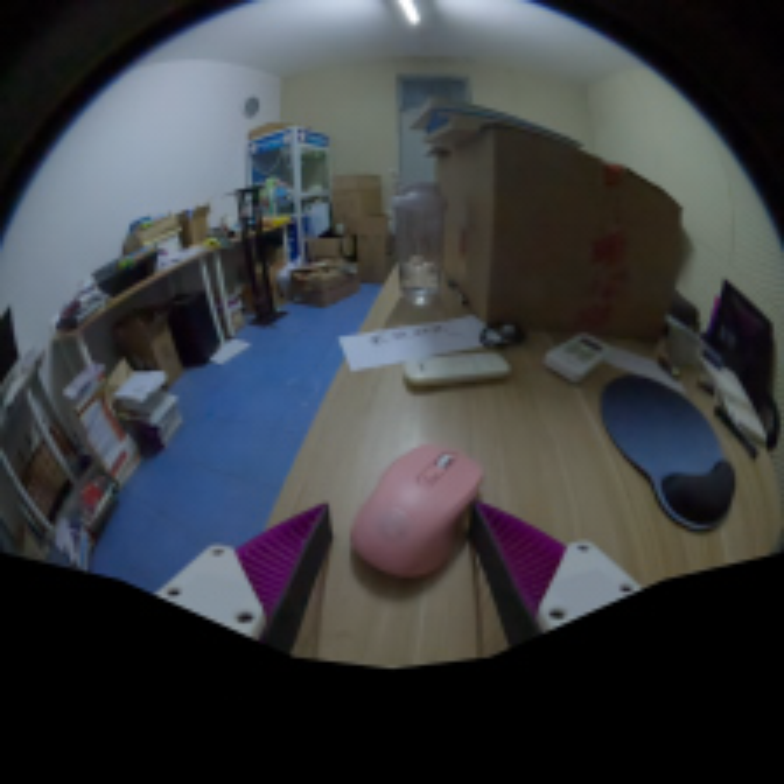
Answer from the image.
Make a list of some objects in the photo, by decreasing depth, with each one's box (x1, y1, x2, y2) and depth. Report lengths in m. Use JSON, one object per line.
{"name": "large cardboard box", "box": [357, 214, 396, 284], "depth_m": 2.842}
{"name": "large cardboard box", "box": [332, 175, 382, 234], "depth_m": 2.676}
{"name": "black computer tower", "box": [168, 290, 220, 368], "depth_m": 1.628}
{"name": "large cardboard box", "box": [112, 308, 182, 388], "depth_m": 1.397}
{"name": "white paper sheet", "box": [116, 371, 168, 402], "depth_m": 1.083}
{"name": "clear plastic bottle", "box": [392, 182, 444, 304], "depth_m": 0.423}
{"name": "white paper sheet", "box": [340, 315, 483, 371], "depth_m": 0.392}
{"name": "white paper sheet", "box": [606, 346, 686, 396], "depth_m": 0.378}
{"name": "white calculator", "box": [546, 332, 606, 382], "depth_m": 0.349}
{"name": "large cardboard box", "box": [438, 126, 682, 340], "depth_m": 0.345}
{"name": "white remote control", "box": [402, 354, 511, 385], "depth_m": 0.332}
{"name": "pink computer mouse", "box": [350, 444, 483, 578], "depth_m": 0.151}

